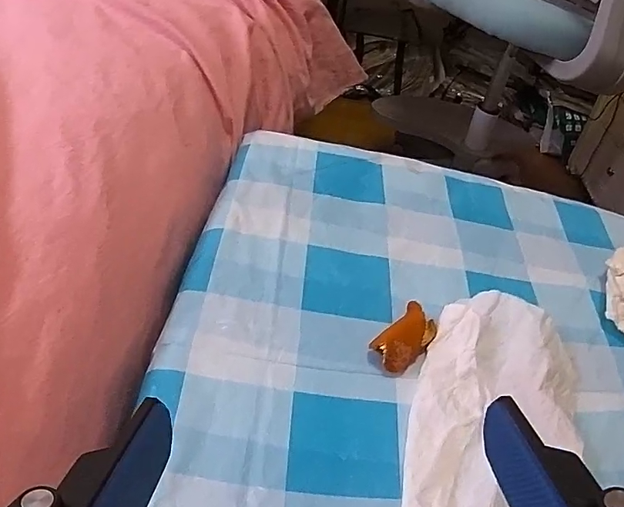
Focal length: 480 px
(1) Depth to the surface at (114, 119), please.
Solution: 30.5 centimetres
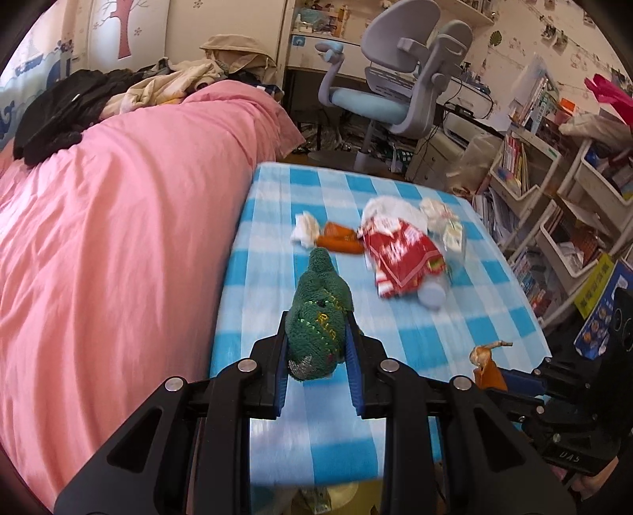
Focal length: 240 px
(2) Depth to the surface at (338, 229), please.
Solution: 33.0 centimetres
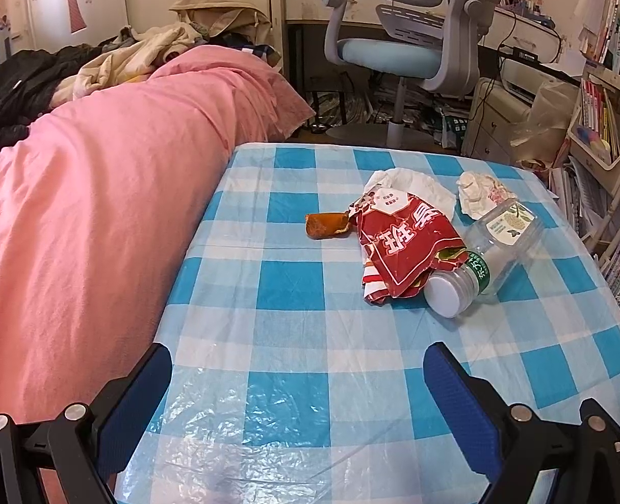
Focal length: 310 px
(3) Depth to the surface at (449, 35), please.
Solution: 50.8 centimetres
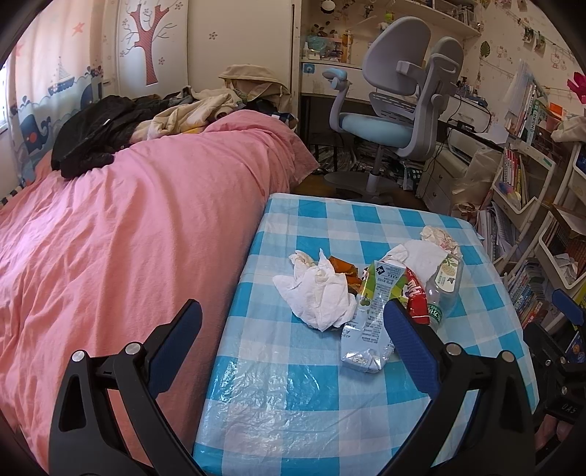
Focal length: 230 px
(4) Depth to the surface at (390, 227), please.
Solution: 41.8 centimetres
